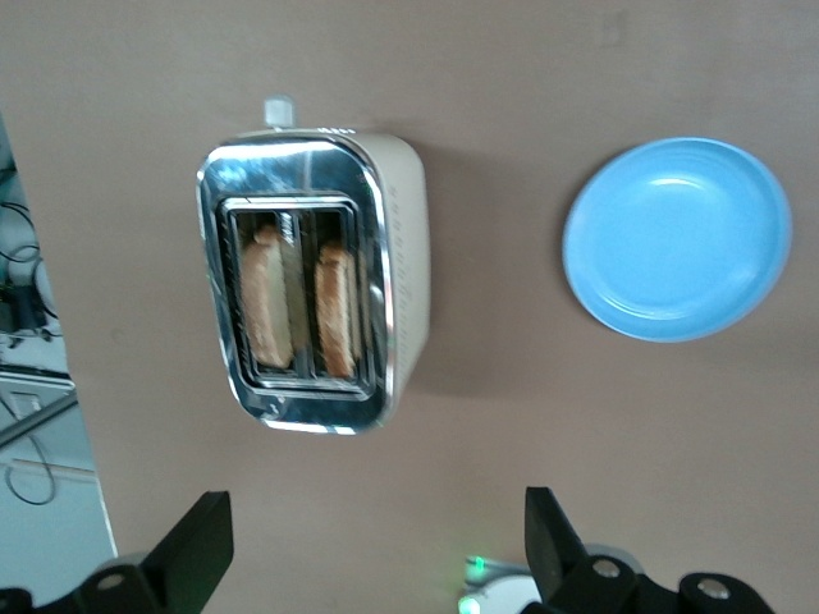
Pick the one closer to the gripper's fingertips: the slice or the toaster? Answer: The slice
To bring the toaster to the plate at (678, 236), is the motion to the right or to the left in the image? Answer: Right
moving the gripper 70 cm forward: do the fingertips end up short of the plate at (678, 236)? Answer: No
